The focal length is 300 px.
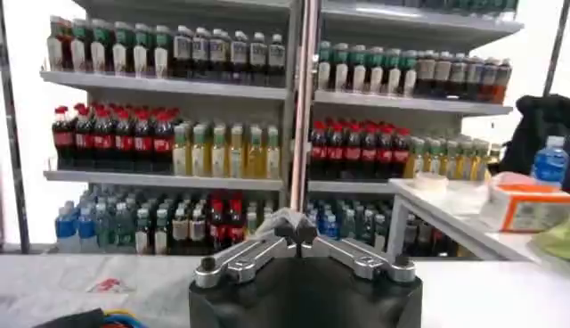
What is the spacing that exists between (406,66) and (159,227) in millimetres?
1198

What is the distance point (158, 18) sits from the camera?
1.32m

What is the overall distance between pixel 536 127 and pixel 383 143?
0.51 metres

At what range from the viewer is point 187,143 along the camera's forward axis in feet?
3.79

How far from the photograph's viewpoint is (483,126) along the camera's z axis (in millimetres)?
1518

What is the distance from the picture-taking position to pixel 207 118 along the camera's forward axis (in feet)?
4.75

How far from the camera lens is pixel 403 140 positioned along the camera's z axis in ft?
4.04

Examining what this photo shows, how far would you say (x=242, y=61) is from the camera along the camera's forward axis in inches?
44.73

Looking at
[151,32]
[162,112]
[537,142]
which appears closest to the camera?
[537,142]

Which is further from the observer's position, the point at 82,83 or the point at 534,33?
the point at 534,33

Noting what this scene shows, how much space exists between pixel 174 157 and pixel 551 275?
111.4cm

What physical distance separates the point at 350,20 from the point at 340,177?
64.9 cm

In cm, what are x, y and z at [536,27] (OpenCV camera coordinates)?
(143.4, -82.0, 168.9)

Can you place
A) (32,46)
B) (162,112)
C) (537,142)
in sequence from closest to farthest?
(537,142)
(162,112)
(32,46)

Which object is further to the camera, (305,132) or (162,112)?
(162,112)

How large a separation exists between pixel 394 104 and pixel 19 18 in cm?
193.6

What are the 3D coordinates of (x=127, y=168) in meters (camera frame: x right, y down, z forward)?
(-0.622, -0.005, 1.134)

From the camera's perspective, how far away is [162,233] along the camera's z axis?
3.865 feet

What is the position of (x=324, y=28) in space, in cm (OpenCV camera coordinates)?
(16.3, -63.4, 132.9)

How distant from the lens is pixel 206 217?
3.971 feet

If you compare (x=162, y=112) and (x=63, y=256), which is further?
(x=162, y=112)

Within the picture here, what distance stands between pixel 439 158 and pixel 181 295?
120.6 cm

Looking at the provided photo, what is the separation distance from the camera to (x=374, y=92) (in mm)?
1211
